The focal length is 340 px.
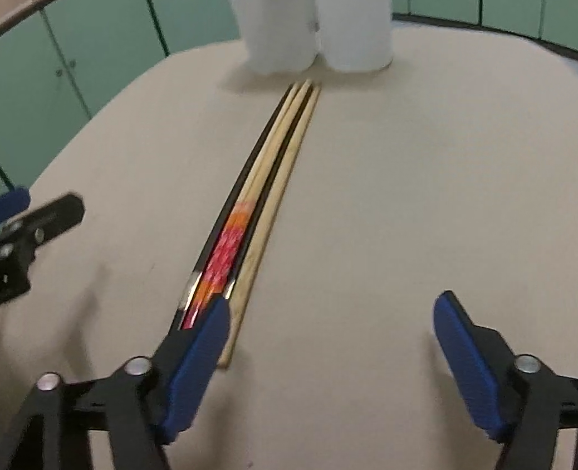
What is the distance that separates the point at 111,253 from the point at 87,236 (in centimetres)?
3.8

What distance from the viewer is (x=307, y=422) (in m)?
0.12

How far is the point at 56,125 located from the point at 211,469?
1411 millimetres

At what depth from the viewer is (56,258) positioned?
0.699 feet

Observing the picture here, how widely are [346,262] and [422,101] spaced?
15.4 centimetres

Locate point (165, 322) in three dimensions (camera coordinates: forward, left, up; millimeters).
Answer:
(159, 62, -44)

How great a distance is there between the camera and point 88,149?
31.5 cm

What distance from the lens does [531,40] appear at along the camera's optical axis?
1305mm

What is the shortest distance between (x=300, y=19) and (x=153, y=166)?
7.09 inches

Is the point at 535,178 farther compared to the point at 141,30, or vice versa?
the point at 141,30

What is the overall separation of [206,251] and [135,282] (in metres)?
0.05

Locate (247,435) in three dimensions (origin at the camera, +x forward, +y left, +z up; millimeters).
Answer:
(117, 18, -78)

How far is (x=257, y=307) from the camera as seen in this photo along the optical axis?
0.15 metres

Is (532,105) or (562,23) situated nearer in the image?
(532,105)

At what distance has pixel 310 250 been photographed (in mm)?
167

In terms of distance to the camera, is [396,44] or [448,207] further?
[396,44]

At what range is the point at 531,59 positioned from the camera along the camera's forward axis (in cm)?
25.1

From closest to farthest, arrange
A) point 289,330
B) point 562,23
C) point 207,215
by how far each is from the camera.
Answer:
point 289,330
point 207,215
point 562,23

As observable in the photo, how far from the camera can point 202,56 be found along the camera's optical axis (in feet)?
1.36

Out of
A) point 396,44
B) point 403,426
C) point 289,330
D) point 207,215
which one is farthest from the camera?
point 396,44

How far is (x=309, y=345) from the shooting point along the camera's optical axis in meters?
0.14

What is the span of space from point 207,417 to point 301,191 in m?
0.13

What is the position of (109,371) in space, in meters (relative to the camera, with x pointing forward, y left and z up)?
(0.146, 0.092, -0.069)
